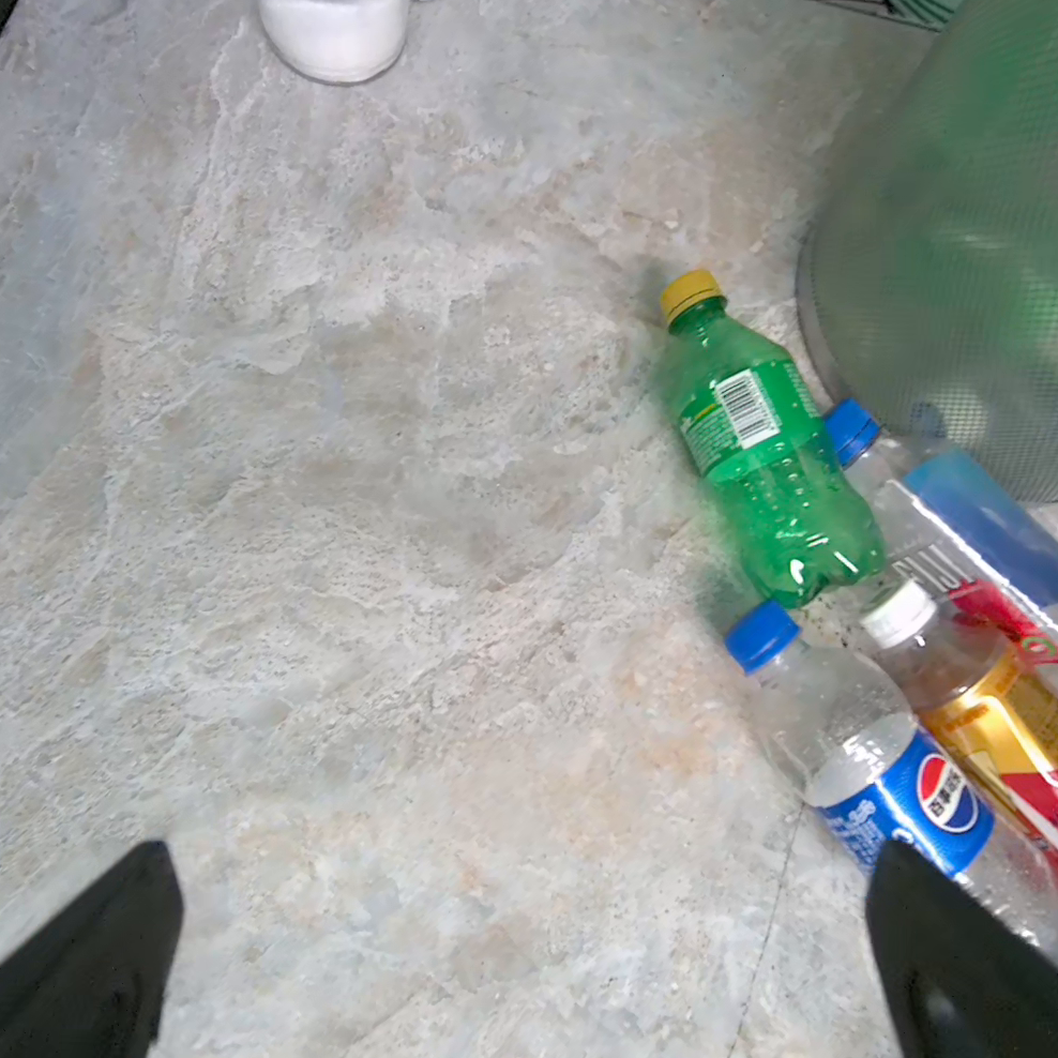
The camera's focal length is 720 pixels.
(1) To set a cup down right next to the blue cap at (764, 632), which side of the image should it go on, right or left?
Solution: right
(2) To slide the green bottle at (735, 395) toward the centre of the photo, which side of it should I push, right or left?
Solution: right
